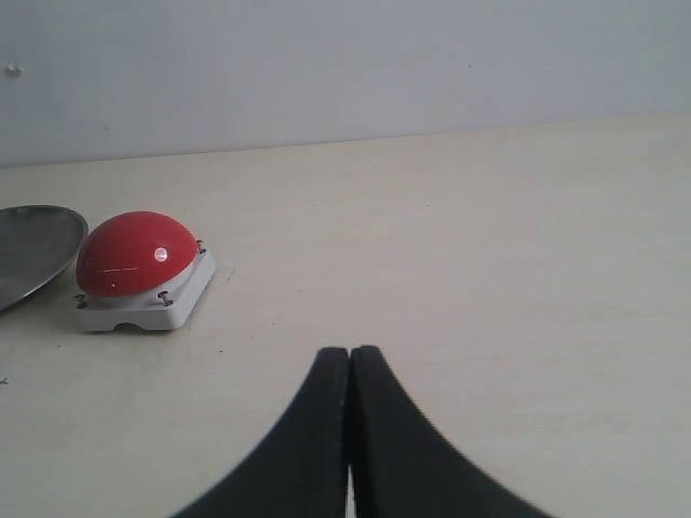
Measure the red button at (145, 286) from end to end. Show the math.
Actual span ≈ 9.2 cm
Edges: (144, 210), (146, 329)
Span in the image = √((146 - 144)² + (329 - 210)²) = 119 px
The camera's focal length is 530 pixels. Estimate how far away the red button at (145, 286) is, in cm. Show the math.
Distance from the camera = focal length · actual span / span in the image = 530 · 9.2 / 119 = 41.0 cm
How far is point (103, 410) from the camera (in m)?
0.351
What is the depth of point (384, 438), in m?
0.080
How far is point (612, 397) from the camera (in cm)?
31.7
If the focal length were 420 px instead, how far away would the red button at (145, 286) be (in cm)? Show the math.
Distance from the camera = focal length · actual span / span in the image = 420 · 9.2 / 119 = 32.5 cm
